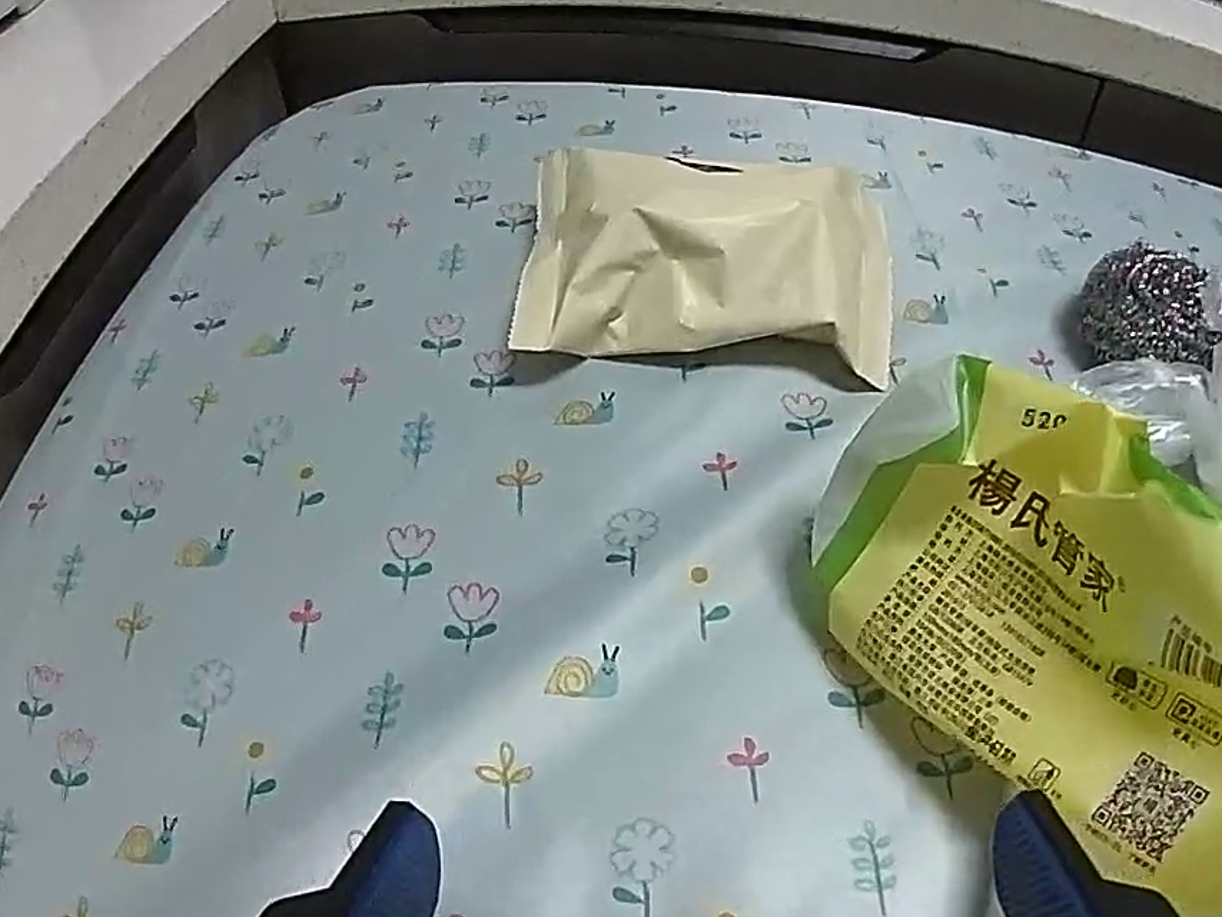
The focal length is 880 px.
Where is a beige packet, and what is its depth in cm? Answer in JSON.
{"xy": [654, 255], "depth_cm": 28.5}
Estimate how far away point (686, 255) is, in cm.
28.4
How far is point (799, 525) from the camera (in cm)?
26.5
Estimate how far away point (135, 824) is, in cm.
20.2
